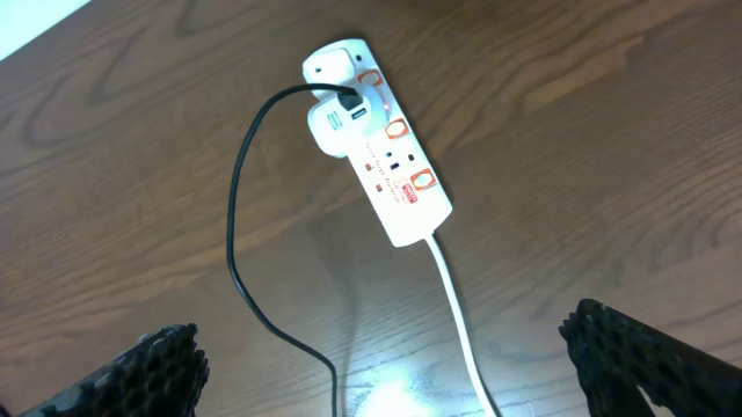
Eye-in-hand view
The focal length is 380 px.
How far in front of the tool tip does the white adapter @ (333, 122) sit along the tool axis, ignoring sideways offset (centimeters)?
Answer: 25.5
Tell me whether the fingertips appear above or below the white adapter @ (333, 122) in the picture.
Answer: below
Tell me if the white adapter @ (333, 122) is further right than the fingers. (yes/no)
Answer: no
